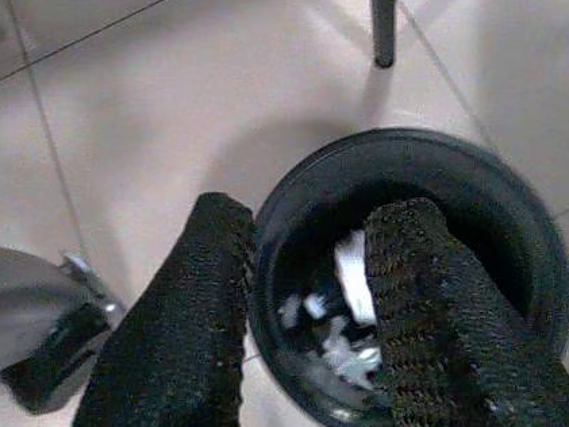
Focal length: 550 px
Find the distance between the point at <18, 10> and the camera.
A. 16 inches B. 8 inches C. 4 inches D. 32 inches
D
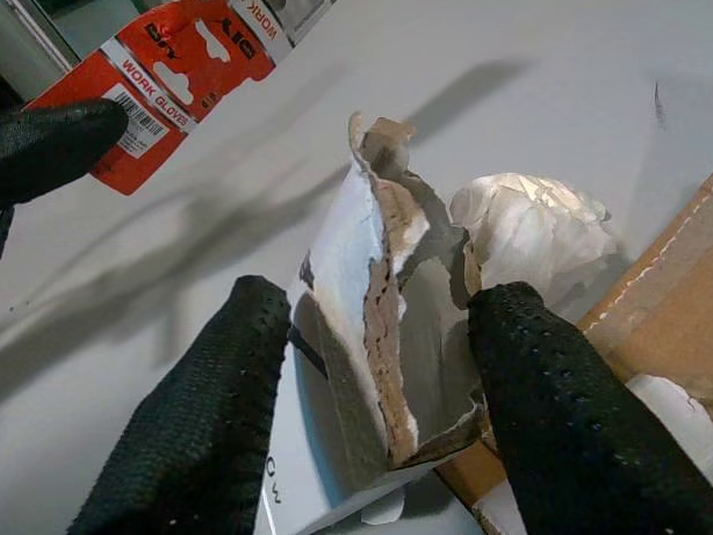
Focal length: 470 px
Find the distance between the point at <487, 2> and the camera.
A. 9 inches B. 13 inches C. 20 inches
B
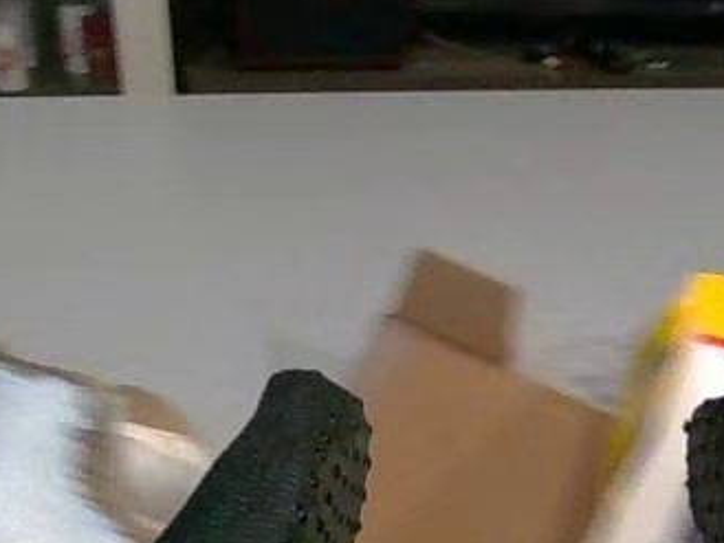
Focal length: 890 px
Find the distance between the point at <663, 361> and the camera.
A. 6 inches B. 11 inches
B
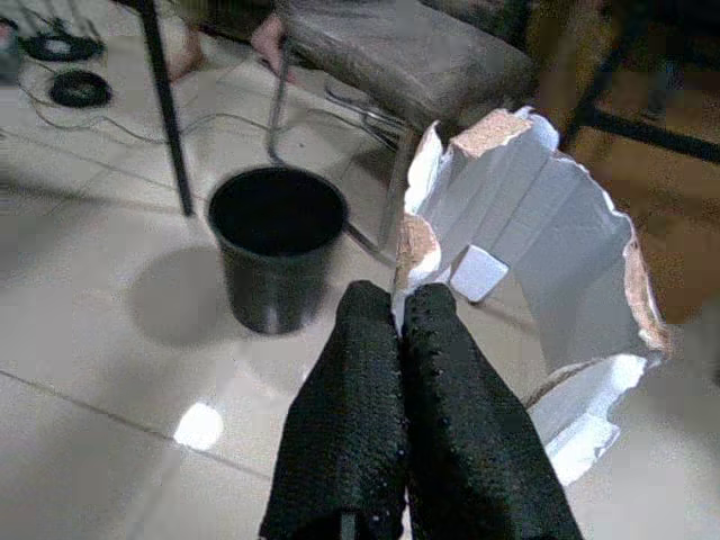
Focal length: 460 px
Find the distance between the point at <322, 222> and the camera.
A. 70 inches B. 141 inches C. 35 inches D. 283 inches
C
